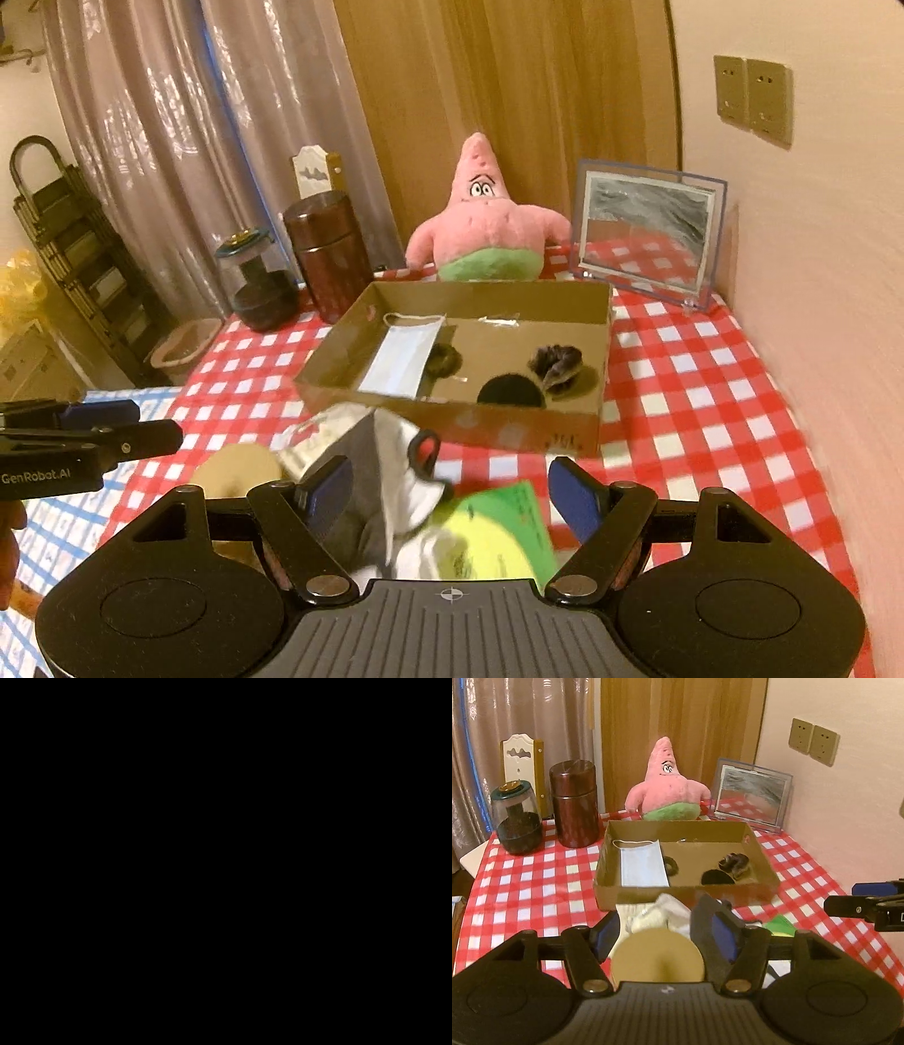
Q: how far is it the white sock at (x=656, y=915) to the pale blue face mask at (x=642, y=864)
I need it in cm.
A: 19.0
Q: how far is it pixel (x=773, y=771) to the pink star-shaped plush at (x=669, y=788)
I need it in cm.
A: 30.0
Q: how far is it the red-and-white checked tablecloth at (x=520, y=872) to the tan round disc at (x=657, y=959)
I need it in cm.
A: 41.3
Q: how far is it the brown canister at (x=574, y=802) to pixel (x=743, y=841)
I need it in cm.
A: 41.3
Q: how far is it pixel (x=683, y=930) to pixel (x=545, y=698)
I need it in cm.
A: 141.1
